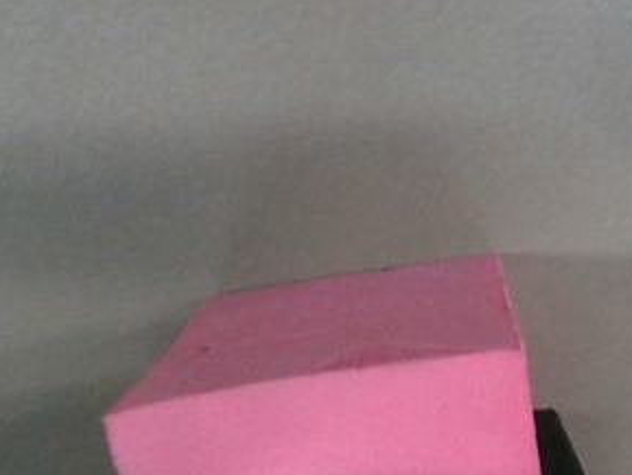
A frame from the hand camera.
**How much distance separates the camera from the pink block near (342, 469)? Tell me briefly.**
From the lens, the pink block near (342, 469) is about 11.9 cm away.

**How much distance separates the camera from the spot at pixel (246, 163)? Tell me briefly.**
From the lens, the spot at pixel (246, 163) is about 17.3 cm away.

**How much distance separates the camera from the spot at pixel (235, 257)? Tell me briefly.**
From the lens, the spot at pixel (235, 257) is about 17.8 cm away.

**How much distance separates the camera from the spot at pixel (613, 73)? Tell me briefly.**
From the lens, the spot at pixel (613, 73) is about 15.7 cm away.

